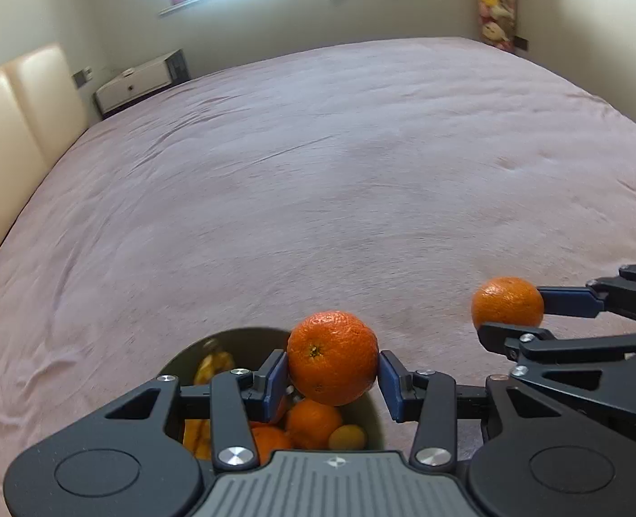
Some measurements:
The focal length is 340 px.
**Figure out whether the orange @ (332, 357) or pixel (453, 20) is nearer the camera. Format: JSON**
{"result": "orange @ (332, 357)"}

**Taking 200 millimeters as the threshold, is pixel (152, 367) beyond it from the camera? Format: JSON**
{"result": true}

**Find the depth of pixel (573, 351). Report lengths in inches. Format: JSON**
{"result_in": 4.1}

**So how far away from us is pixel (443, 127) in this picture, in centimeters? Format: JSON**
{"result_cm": 60.1}

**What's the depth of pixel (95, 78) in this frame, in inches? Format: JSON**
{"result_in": 58.6}

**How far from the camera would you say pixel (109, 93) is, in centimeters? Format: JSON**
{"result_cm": 148.1}

